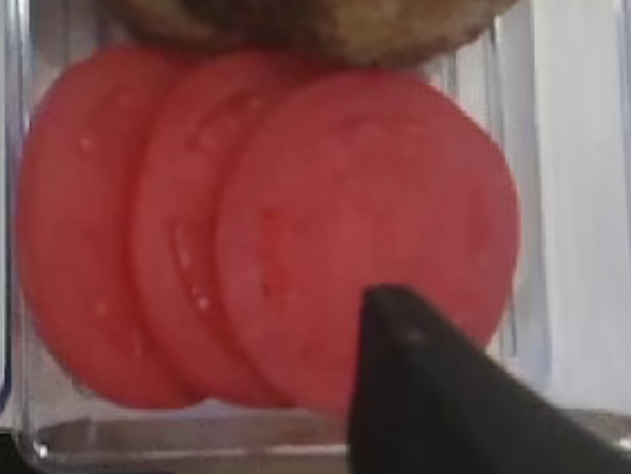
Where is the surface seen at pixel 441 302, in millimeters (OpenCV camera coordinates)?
(28, 15, 260)

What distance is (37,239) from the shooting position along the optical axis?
0.727ft

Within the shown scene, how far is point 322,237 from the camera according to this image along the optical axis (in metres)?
0.244

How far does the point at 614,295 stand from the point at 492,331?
0.039 m

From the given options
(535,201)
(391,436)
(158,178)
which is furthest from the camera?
(535,201)

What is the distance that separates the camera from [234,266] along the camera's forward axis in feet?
0.771

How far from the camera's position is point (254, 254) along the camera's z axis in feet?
0.777

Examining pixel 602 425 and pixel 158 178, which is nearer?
pixel 158 178

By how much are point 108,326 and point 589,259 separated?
125mm

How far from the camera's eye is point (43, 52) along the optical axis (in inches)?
10.30

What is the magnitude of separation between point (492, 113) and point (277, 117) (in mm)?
71

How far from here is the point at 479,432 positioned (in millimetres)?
90

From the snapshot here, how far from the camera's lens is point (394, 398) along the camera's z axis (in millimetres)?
106

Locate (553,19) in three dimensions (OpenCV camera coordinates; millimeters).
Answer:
(59, -55, 284)

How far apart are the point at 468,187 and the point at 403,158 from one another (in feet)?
0.062

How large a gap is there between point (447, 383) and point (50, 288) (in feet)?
0.465

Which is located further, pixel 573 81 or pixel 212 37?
pixel 573 81

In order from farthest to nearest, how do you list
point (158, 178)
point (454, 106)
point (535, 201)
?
point (535, 201)
point (454, 106)
point (158, 178)

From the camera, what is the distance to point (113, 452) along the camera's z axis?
242mm

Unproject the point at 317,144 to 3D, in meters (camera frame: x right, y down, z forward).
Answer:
(0.001, -0.020, 0.242)

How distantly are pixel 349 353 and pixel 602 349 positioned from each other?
0.074 m

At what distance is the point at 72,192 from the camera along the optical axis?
22.5 centimetres

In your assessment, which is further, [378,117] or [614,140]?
[614,140]
